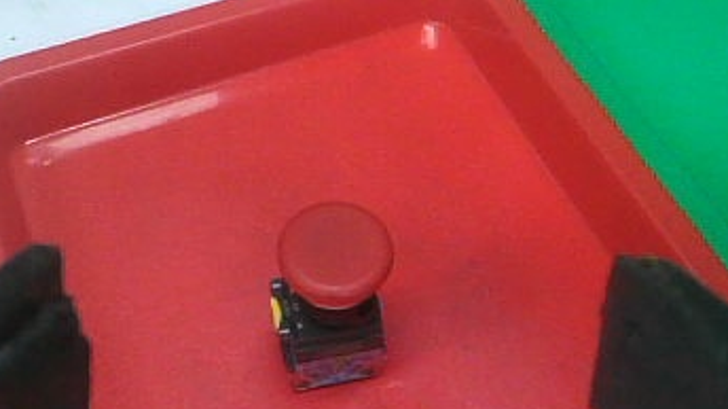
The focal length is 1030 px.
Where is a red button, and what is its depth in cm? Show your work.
Pixel: (337, 255)
Opposite edges: (291, 221), (378, 286)
Apparent span = sqrt((378 - 291)^2 + (286 - 221)^2) = 109 px
Physical span ≈ 3.6 cm
Depth = focal length * physical span / apparent span = 1030 * 3.6 / 109 = 34.0 cm
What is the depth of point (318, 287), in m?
0.332
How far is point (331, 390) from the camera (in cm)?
38.7
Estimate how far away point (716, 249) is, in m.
0.407
